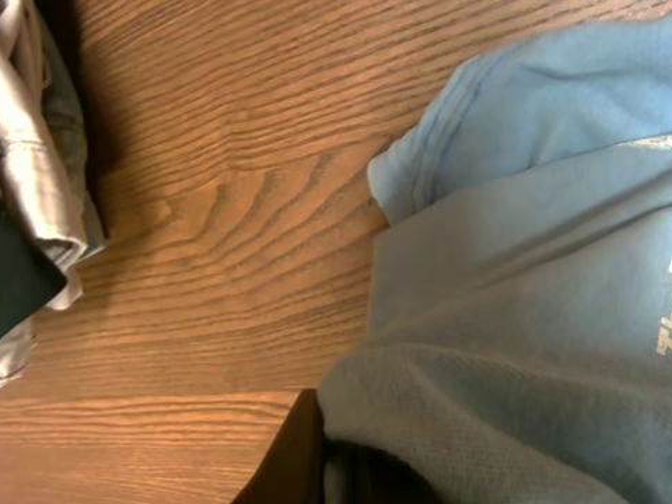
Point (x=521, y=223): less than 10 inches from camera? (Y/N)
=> Y.
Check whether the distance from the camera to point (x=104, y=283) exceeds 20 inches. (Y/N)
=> N.
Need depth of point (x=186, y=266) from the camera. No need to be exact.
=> ~10 inches.
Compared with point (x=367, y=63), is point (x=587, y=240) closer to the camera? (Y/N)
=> Y.
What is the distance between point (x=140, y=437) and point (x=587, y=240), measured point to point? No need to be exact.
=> ~12 inches.
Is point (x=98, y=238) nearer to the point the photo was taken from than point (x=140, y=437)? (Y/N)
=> Y.
